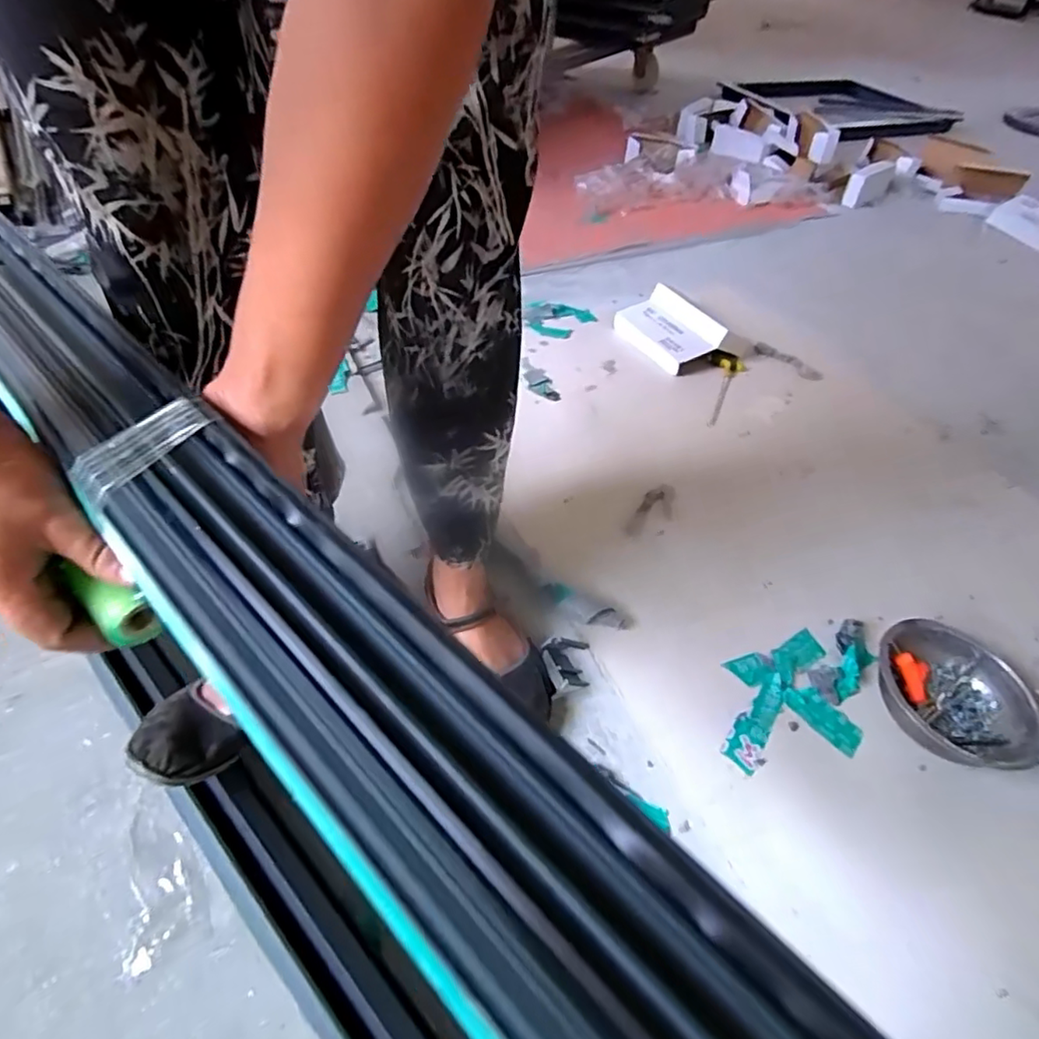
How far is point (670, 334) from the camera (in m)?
1.23
